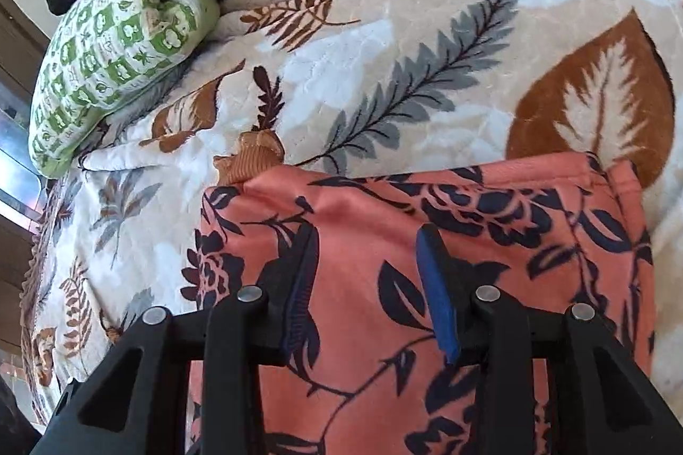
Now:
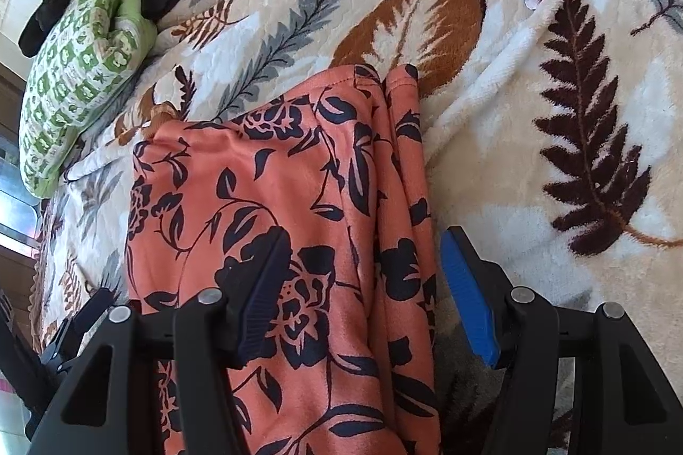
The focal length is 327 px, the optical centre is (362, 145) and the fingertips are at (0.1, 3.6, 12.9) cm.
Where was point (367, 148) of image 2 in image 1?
[637, 285]
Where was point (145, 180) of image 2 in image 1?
[226, 244]
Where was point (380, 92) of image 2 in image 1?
[612, 193]
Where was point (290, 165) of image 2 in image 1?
[532, 292]
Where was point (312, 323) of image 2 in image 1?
out of view
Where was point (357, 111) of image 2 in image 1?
[627, 237]
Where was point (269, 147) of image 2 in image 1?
[491, 259]
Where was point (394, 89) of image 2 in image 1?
[625, 193]
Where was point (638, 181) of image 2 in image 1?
out of view
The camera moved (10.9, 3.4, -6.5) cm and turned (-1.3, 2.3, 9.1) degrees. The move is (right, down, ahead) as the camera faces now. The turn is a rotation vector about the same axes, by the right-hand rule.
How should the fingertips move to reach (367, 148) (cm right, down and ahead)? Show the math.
In image 1: (637, 285)
Lens distortion: too large to triangulate
Depth by eye ≈ 15.3 cm
Right of the camera = (x - centre x) · depth / focal length = (367 - 362) · 15.3 / 327 = 0.2 cm
Down from the camera = (y - centre y) · depth / focal length = (148 - 145) · 15.3 / 327 = 0.1 cm
From the fingertips = (right, down, depth) - fingertips = (0.2, 0.1, 15.3) - (0.1, 3.6, 12.9) = (0.1, -3.5, 2.4) cm
Between the fingers? no
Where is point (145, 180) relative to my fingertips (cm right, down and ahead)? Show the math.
In image 1: (226, 244)
Lens distortion: too large to triangulate
Depth by eye ≈ 22.8 cm
Right of the camera ≈ -18.1 cm
Down from the camera ≈ 2.9 cm
From the fingertips = (right, down, depth) - fingertips = (-18.1, 2.9, 22.8) - (0.1, 3.6, 12.9) = (-18.2, -0.7, 9.9) cm
Between the fingers? no
